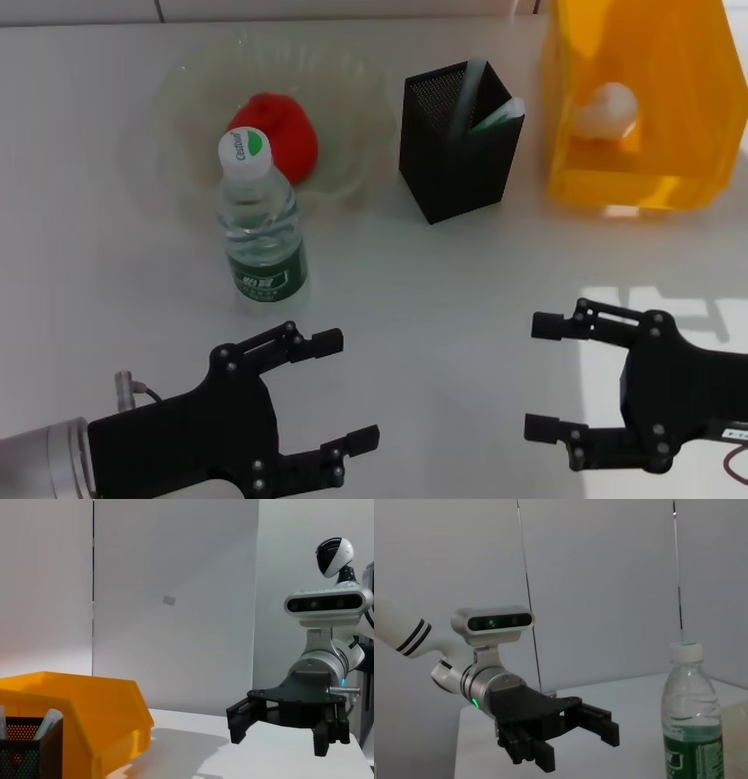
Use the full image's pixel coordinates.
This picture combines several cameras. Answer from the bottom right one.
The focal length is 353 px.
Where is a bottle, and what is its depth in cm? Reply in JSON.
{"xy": [692, 727], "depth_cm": 35.3}
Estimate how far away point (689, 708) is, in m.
0.36
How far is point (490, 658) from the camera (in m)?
0.38
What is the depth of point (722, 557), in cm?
77.8
